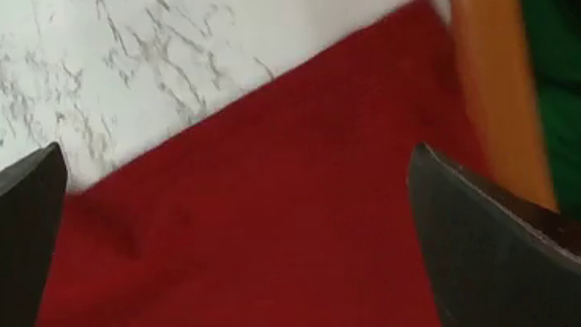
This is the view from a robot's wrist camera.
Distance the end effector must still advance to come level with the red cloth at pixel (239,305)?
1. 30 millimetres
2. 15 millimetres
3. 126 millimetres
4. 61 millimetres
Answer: 1
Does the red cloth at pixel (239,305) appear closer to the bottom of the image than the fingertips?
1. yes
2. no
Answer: 1
